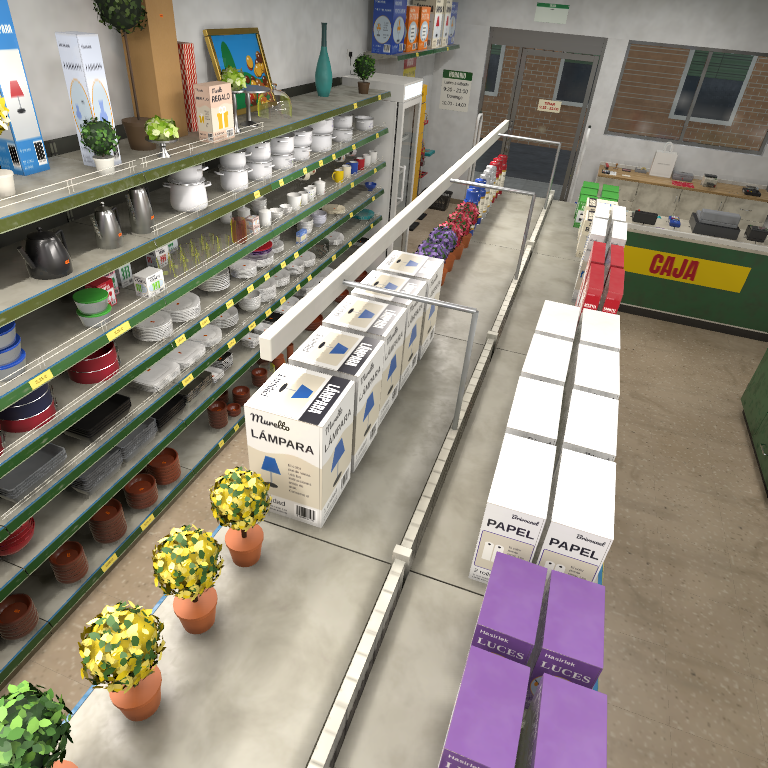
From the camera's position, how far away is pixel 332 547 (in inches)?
52.59

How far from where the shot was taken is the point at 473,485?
5.054 ft

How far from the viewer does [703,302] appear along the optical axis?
567.5cm

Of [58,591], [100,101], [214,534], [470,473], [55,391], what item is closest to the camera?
[214,534]

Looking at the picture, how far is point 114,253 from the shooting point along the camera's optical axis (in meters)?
2.47

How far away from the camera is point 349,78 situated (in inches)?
203.87

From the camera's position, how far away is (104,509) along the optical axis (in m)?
2.97

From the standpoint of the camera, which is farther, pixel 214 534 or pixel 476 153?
pixel 476 153

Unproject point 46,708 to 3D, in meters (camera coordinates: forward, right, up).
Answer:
(0.749, -0.448, -0.431)

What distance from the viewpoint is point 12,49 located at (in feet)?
6.96

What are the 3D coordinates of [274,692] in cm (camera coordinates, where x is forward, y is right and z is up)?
(105.3, -20.5, -57.6)

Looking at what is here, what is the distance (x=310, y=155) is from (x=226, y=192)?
909mm

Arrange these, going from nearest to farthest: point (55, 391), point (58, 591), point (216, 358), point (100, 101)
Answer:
point (100, 101)
point (55, 391)
point (58, 591)
point (216, 358)

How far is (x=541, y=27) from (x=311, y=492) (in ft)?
26.00

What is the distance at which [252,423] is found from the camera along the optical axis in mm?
1264

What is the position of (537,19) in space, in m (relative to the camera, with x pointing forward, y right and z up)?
(7.187, 1.957, 4.647)

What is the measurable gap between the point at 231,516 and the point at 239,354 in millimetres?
2842

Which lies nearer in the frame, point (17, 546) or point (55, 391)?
point (17, 546)

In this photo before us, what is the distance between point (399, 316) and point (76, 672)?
2257 millimetres

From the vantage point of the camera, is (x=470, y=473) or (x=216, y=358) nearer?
(x=470, y=473)

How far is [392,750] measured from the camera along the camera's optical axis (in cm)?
98.6

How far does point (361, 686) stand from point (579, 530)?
0.53 m

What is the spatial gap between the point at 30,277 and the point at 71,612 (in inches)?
64.39
